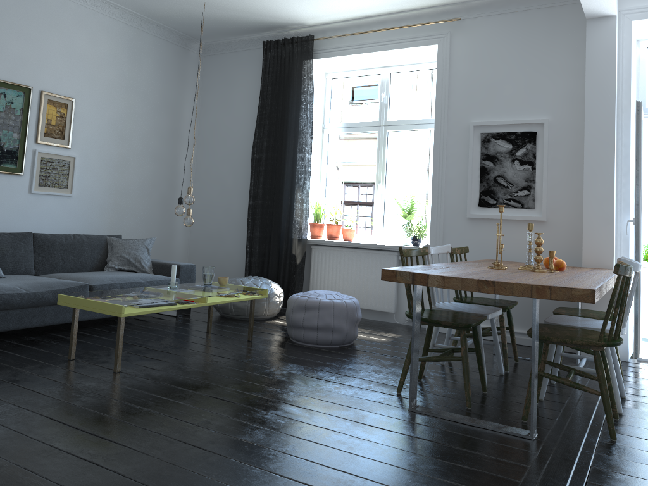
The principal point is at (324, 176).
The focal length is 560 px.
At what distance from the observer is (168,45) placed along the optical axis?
6585 mm

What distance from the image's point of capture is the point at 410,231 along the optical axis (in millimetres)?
5525

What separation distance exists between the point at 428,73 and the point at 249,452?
4.63 metres

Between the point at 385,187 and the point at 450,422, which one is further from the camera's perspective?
the point at 385,187

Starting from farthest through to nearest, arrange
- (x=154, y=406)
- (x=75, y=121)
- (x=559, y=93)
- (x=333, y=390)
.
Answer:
(x=75, y=121)
(x=559, y=93)
(x=333, y=390)
(x=154, y=406)

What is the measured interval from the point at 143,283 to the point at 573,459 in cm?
358

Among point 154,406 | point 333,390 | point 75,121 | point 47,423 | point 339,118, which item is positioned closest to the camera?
point 47,423

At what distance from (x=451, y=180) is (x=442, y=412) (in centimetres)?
277

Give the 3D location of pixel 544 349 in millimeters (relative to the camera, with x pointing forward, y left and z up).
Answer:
(3068, -1214, -953)

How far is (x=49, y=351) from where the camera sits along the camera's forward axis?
364 cm

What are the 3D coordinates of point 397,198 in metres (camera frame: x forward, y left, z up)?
(6.06, -0.80, -0.24)

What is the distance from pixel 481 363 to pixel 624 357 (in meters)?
1.85

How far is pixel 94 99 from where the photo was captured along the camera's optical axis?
5.73 m

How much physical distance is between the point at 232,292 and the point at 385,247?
4.18 m

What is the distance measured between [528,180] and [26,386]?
4.05m

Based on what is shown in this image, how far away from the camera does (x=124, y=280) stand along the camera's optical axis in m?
4.67

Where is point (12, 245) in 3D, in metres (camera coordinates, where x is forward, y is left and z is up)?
(4.60, 2.57, -0.57)

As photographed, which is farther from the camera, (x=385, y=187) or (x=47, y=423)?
(x=385, y=187)

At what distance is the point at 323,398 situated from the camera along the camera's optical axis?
2996 millimetres

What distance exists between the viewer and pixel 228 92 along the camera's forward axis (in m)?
6.82

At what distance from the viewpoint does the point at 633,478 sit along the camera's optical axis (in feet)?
7.22

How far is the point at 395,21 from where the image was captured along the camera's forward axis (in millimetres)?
5728

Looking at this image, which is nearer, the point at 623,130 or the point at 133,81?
the point at 623,130
